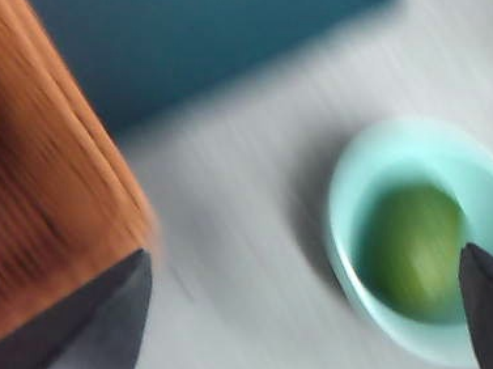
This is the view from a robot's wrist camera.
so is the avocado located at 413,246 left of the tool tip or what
No.

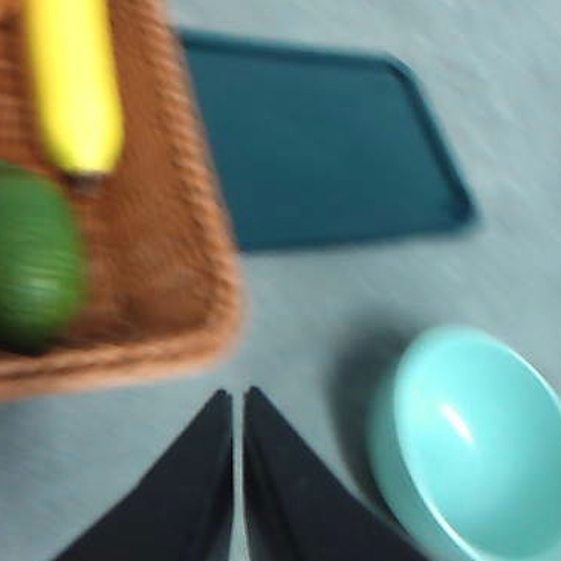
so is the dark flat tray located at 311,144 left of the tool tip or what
No.

